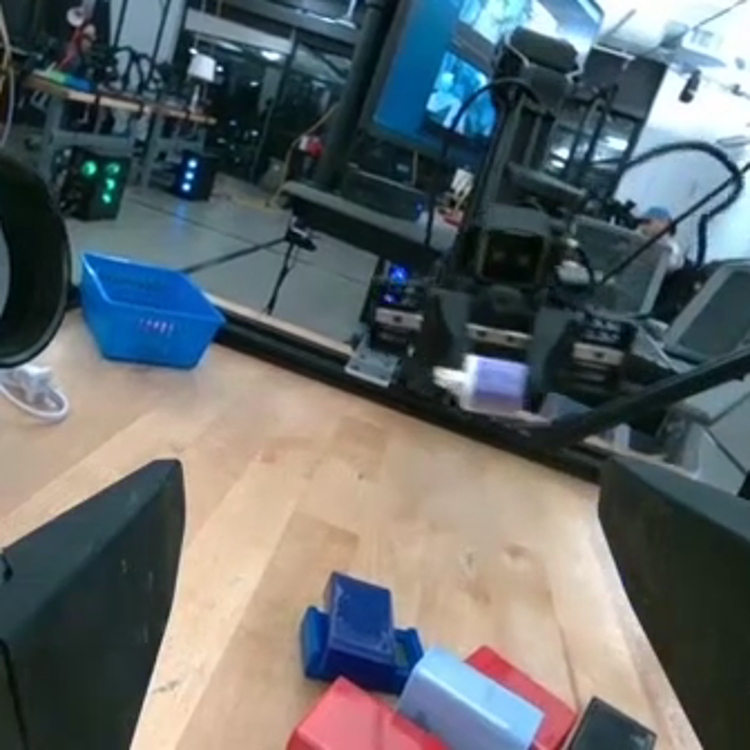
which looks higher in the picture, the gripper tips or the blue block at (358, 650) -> The gripper tips.
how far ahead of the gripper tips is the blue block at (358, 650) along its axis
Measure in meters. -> About 0.173 meters.
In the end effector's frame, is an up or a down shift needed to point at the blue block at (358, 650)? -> Down.
